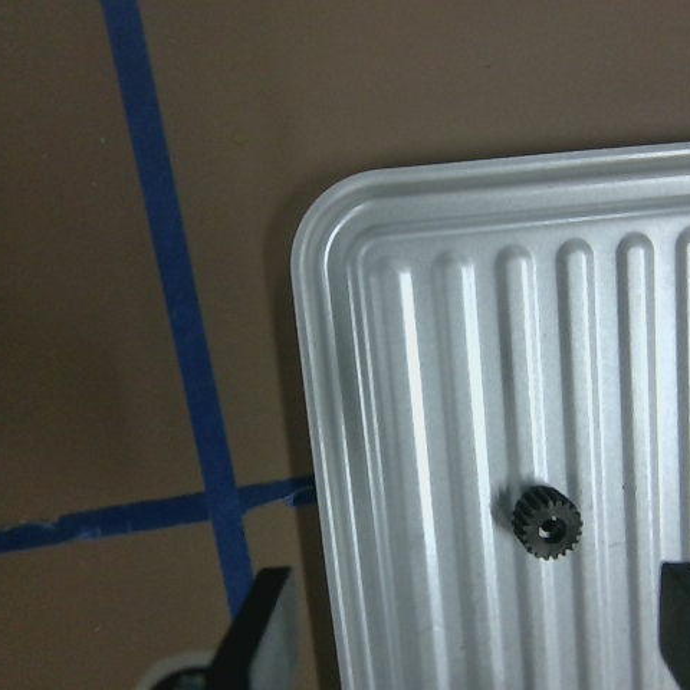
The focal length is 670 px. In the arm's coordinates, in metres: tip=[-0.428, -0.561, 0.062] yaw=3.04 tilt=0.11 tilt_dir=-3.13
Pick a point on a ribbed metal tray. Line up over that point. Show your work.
Ribbed metal tray: pixel (620, 329)
Spot straight below the gripper: (438, 495)
Error right in the picture ≈ 0.063 m
Error up in the picture ≈ 0.055 m
Picture right, in the arm's axes = (cos(yaw), sin(yaw)) = (cos(3.04), sin(3.04)) = (-0.995, 0.101)
Picture up, in the arm's axes = (-sin(yaw), cos(yaw)) = (-0.101, -0.995)
Move = error right · picture right + error up · picture up = 0.063 · (-0.995, 0.101) + 0.055 · (-0.101, -0.995) = (-0.068, -0.048) m
New position = tip + move = (-0.428, -0.561) + (-0.068, -0.048) = (-0.496, -0.609) m
Distance to move = √((-0.068)² + (-0.048)²) = 0.083 m
Lined up before the move (within 0.02 m)? 0.083 ≥ 0.02, so no
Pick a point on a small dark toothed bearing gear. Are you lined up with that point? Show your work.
Small dark toothed bearing gear: pixel (546, 523)
Spot straight below the gripper: (438, 495)
Error right in the picture ≈ 0.036 m
Error up in the picture ≈ -0.009 m
Picture right, in the arm's axes = (cos(yaw), sin(yaw)) = (cos(3.04), sin(3.04)) = (-0.995, 0.101)
Picture up, in the arm's axes = (-sin(yaw), cos(yaw)) = (-0.101, -0.995)
Move = error right · picture right + error up · picture up = 0.036 · (-0.995, 0.101) + (-0.009) · (-0.101, -0.995) = (-0.035, 0.013) m
New position = tip + move = (-0.428, -0.561) + (-0.035, 0.013) = (-0.463, -0.548) m
Distance to move = √((-0.035)² + 0.013²) = 0.037 m
Lined up (within 0.02 m)? 0.037 ≥ 0.02, so no
